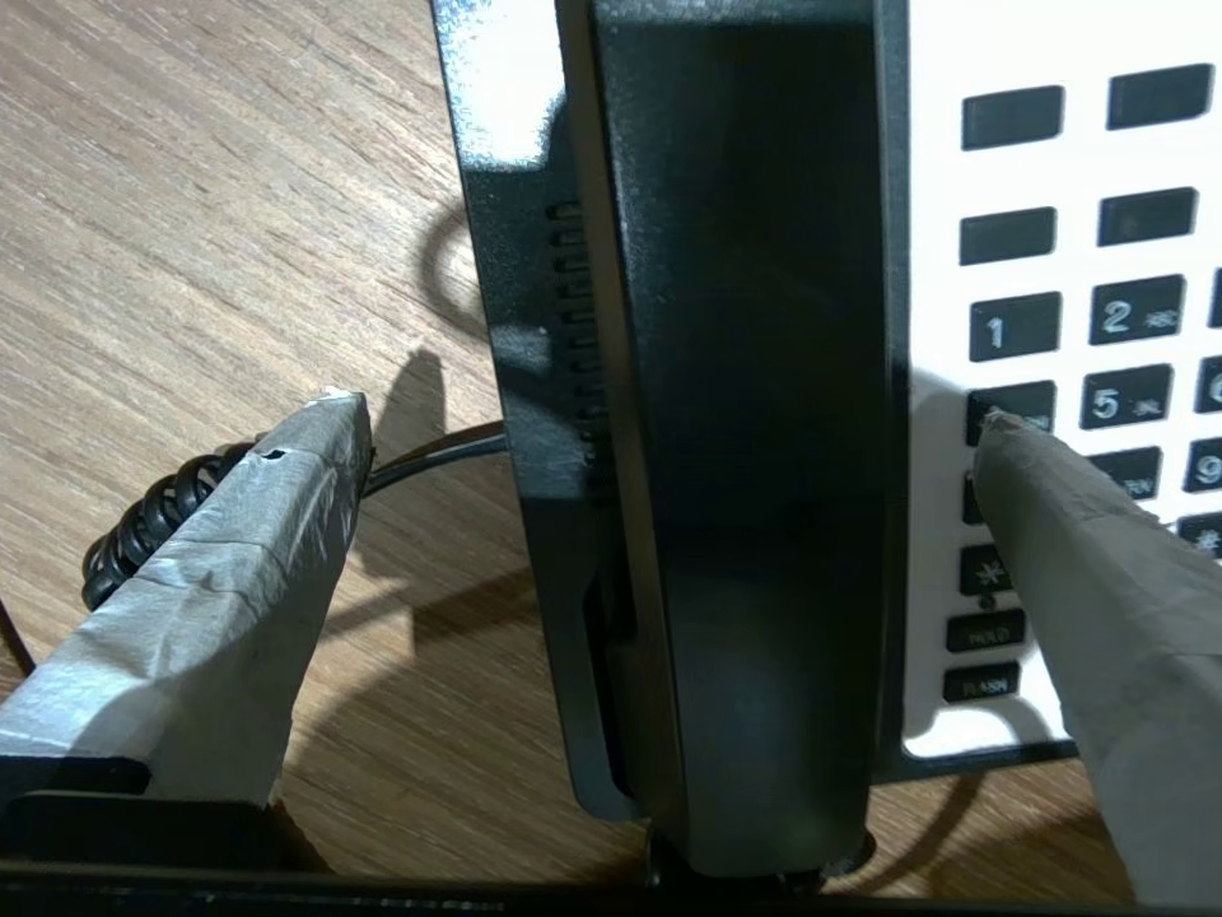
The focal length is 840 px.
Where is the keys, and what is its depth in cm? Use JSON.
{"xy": [1141, 317], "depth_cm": 14.5}
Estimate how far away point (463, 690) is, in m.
0.212
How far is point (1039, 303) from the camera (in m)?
0.144
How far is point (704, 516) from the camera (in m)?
0.121
